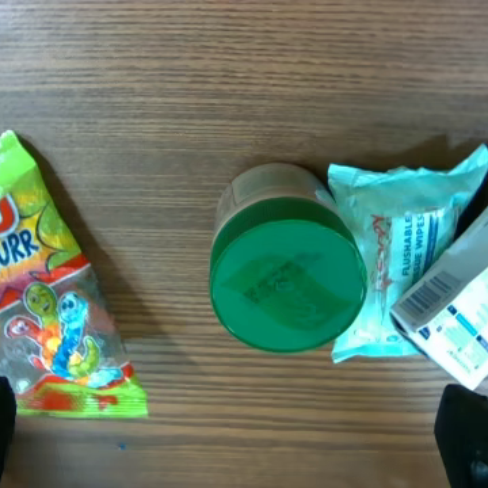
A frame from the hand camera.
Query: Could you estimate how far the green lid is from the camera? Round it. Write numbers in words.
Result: seven inches
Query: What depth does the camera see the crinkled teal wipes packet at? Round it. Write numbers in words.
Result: nine inches
